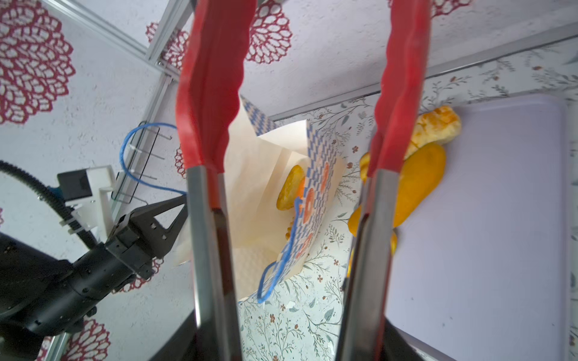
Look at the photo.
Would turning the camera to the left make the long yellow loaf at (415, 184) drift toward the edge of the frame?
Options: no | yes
yes
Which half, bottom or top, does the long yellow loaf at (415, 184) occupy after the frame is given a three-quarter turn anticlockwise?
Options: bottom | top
bottom
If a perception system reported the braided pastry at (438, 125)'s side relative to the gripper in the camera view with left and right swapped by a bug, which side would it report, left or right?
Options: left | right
left
